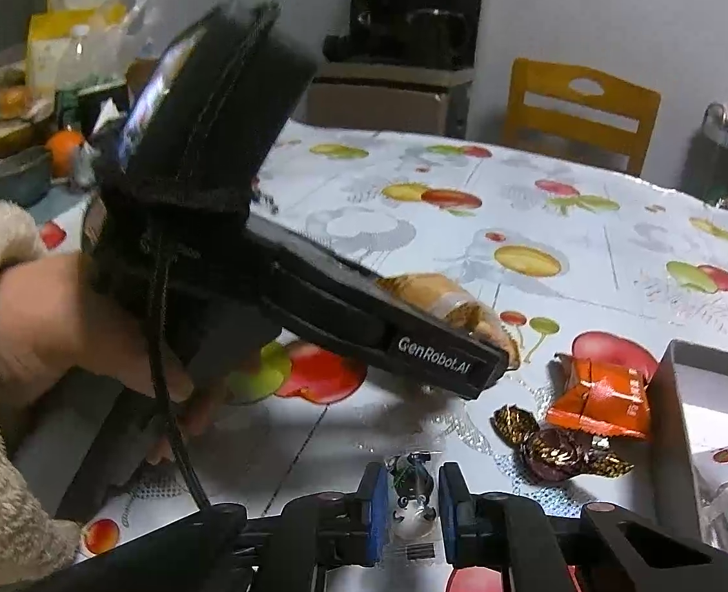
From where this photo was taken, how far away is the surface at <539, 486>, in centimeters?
about 18.2 centimeters
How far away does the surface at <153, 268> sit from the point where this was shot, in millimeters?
about 118 millimeters
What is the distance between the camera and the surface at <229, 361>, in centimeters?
about 17.0 centimeters
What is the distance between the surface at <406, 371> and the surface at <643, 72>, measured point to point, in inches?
about 57.9 inches
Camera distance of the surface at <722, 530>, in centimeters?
about 13.3 centimeters
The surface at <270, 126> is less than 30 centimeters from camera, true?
yes
